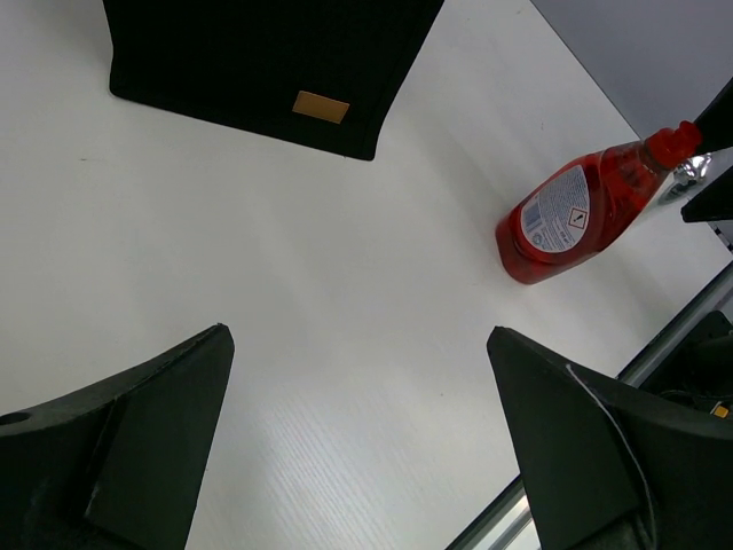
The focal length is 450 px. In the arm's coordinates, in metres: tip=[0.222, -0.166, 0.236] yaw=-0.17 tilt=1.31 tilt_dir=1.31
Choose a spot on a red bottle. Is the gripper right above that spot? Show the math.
Red bottle: pixel (591, 199)
Spot straight below the gripper: (266, 419)
Offset right in the picture ≈ 0.240 m
Offset up in the picture ≈ 0.178 m
Picture right, in the arm's axes = (cos(yaw), sin(yaw)) = (cos(-0.17), sin(-0.17)) = (0.986, -0.169)
Picture up, in the arm's axes = (-sin(yaw), cos(yaw)) = (0.169, 0.986)
Move = offset right × picture right + offset up × picture up = 0.240 × (0.986, -0.169) + 0.178 × (0.169, 0.986) = (0.267, 0.135) m
New position = tip + move = (0.222, -0.166) + (0.267, 0.135) = (0.489, -0.031) m
Distance to move = √(0.267² + 0.135²) = 0.299 m
Lined up (within 0.02 m)? 0.299 ≥ 0.02, so no
